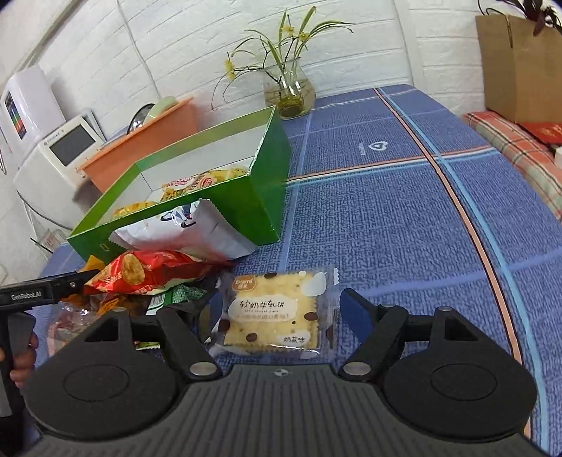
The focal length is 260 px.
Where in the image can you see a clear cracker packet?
(277, 313)

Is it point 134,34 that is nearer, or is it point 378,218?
point 378,218

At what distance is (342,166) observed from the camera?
28.3 cm

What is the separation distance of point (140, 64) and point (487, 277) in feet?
2.728

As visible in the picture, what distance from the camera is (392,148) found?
0.280 metres

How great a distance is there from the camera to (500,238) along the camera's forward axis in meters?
0.142

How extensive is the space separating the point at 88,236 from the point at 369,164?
0.327m

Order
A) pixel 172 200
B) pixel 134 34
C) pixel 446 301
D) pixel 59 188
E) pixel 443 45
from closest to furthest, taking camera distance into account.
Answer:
1. pixel 446 301
2. pixel 172 200
3. pixel 443 45
4. pixel 134 34
5. pixel 59 188

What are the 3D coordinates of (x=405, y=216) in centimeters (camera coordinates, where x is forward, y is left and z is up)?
(19.4, -9.8, 1.0)

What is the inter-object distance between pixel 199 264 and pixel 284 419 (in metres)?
0.152

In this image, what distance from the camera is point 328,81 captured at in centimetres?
53.9

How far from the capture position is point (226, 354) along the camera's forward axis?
0.144 meters

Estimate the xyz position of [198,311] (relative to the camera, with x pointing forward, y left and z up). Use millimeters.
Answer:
(99, 35, -33)

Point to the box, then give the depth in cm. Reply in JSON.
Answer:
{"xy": [266, 197], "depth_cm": 21.2}

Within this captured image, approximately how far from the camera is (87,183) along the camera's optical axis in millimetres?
629

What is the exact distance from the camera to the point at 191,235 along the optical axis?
0.556 ft

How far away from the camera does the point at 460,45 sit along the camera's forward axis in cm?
39.4

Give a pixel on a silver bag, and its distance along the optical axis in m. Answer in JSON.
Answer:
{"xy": [182, 232], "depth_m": 0.166}

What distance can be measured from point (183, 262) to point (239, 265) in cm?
5.7

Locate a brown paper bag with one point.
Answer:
(520, 66)

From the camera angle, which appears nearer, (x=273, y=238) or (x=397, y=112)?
(x=273, y=238)

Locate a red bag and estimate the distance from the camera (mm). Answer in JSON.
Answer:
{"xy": [147, 270], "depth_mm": 156}
